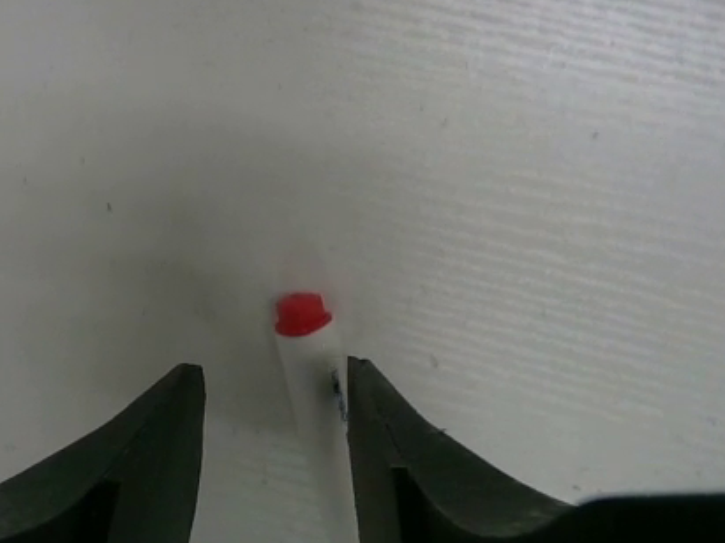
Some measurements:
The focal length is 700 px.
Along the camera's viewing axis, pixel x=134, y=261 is 0.15 meters out.
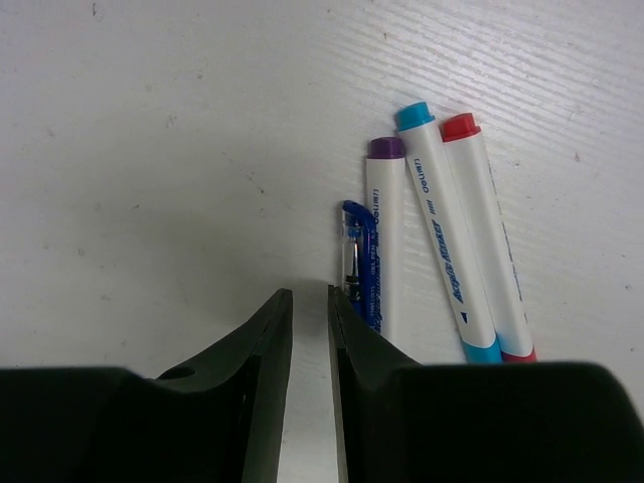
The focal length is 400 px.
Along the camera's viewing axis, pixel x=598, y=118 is 0.14 meters out.
